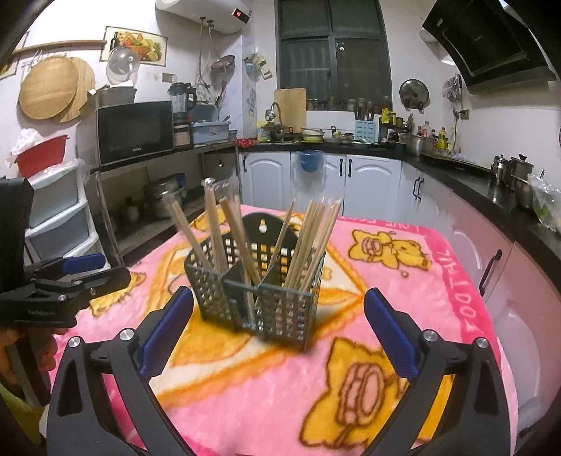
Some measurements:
### Range to the spot at <224, 247>?
roughly 0.33 m

### Range to the spot at <227, 166>?
roughly 1.72 m

### Range to the spot at <343, 155>?
roughly 1.41 m

### Range to the spot at <274, 402>?
roughly 0.19 m

### Range to the spot at <307, 123>?
roughly 1.88 m

### Range to the spot at <334, 257>?
roughly 0.47 m

### From where this photo was taken, how far away is the spot at <178, 167>?
roughly 1.53 m

